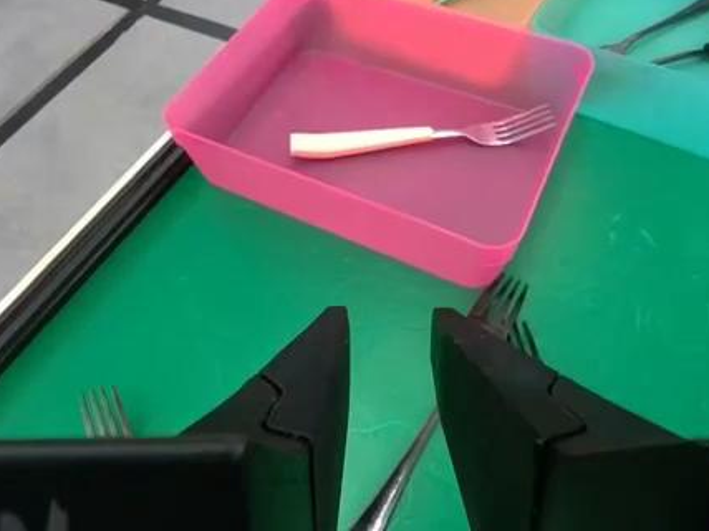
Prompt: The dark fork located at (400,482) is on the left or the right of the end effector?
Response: right

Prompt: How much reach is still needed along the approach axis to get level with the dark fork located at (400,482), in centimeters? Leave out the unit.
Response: 13.4

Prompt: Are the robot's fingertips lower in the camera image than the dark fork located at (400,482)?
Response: no

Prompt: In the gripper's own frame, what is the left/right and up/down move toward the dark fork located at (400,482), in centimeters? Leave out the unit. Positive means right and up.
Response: [2.2, -17.0]

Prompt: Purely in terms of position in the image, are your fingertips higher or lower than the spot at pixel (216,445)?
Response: higher

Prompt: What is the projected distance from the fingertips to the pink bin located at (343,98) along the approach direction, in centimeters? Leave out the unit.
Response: 37.2

